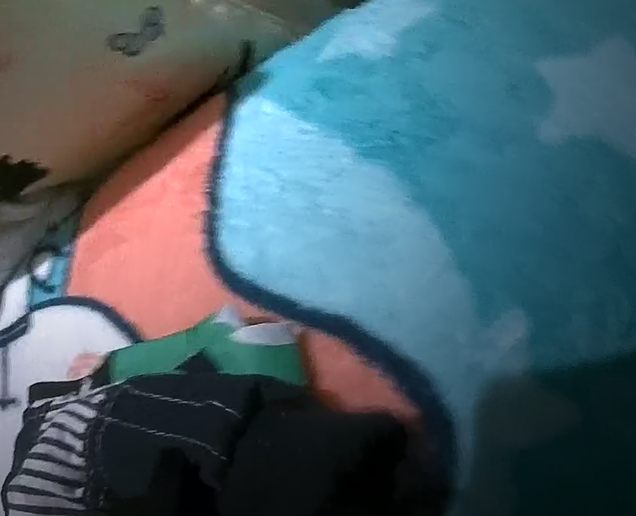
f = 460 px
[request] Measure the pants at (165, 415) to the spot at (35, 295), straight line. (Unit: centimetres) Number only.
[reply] 23.1
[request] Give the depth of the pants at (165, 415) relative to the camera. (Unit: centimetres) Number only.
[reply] 11.8
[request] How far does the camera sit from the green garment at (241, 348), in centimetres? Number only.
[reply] 14.5
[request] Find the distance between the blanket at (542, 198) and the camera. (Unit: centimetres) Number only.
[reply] 12.9
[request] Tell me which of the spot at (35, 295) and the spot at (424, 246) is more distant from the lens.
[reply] spot at (35, 295)
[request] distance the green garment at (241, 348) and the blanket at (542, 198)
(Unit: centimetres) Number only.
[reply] 10.6
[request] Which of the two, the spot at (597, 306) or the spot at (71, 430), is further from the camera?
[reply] spot at (71, 430)
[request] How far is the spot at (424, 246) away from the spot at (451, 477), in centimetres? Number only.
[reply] 7.0
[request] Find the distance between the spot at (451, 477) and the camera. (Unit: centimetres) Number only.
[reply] 11.1
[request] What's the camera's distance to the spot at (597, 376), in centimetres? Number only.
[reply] 10.2
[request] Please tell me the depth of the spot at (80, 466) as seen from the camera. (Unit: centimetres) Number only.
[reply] 12.1
